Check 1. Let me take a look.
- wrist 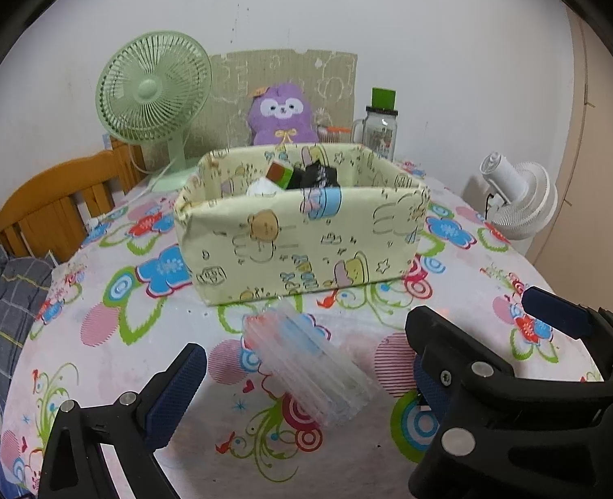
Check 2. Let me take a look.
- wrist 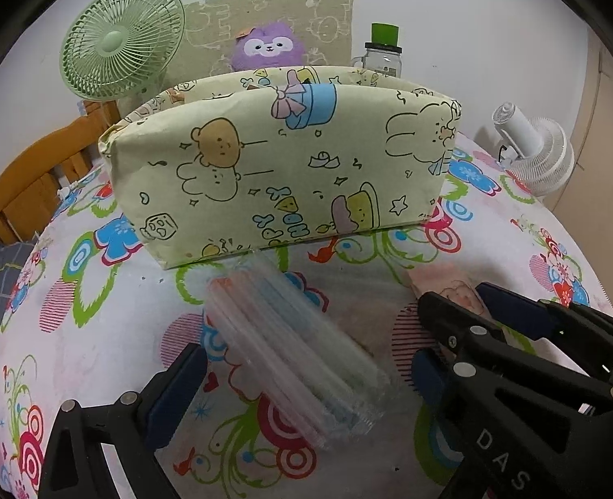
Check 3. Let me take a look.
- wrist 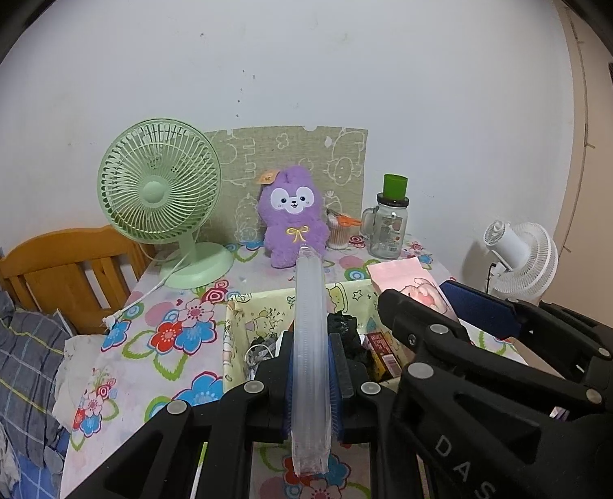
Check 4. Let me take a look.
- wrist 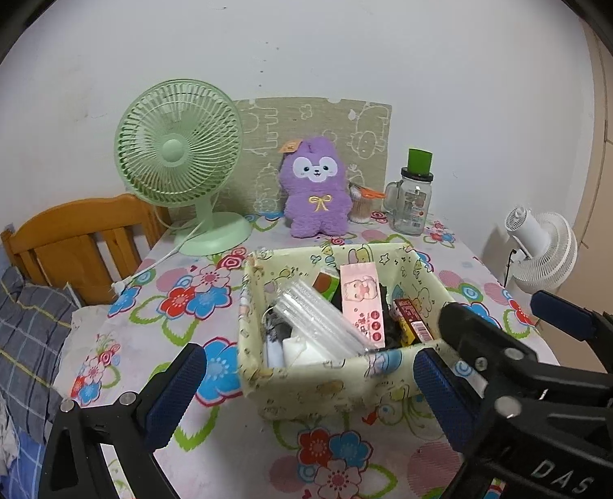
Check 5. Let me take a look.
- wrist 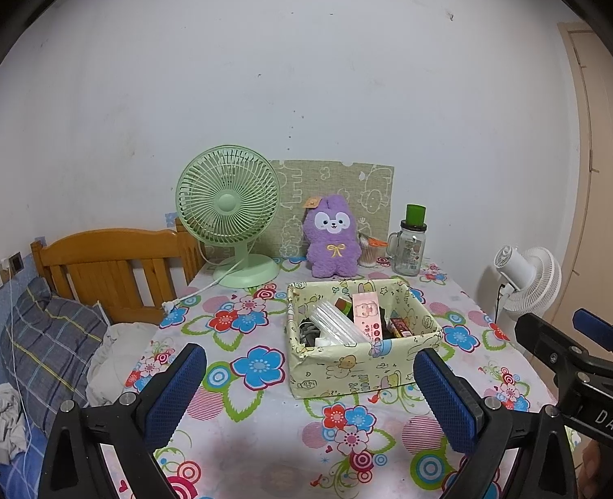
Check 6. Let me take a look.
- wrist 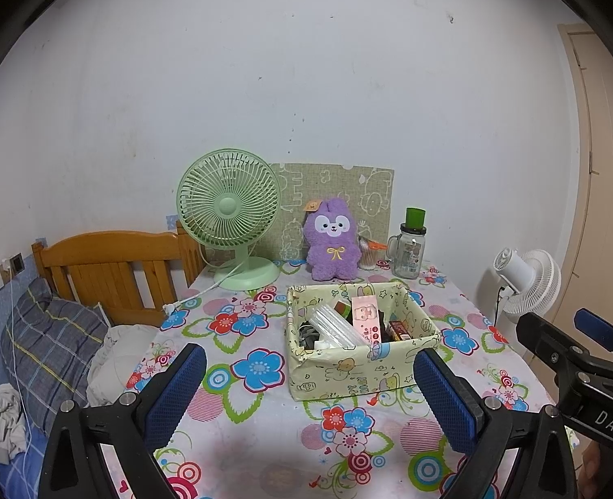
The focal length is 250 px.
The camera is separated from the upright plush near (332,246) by 24 inches.
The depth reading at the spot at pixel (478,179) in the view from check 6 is 27 inches.
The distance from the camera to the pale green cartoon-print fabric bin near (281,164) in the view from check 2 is 4 inches.
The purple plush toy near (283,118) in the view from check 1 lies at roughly 18 inches from the camera.
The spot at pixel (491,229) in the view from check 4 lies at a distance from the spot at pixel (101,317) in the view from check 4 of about 46 inches.
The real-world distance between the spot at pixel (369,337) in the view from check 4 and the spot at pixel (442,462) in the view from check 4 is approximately 6 inches.
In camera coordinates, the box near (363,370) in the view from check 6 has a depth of 11 inches.
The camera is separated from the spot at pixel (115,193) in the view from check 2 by 4 inches.
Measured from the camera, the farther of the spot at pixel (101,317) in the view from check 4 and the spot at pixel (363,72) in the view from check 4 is the spot at pixel (363,72) in the view from check 4.
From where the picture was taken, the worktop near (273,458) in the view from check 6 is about 8 inches away.
